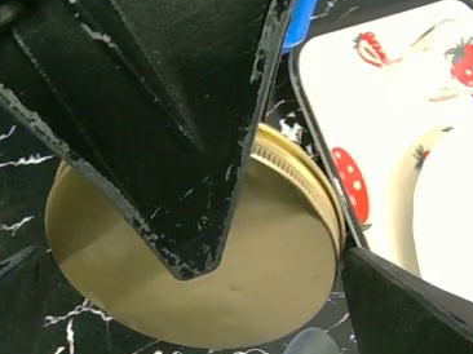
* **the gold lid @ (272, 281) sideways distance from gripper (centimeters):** right by 2.1
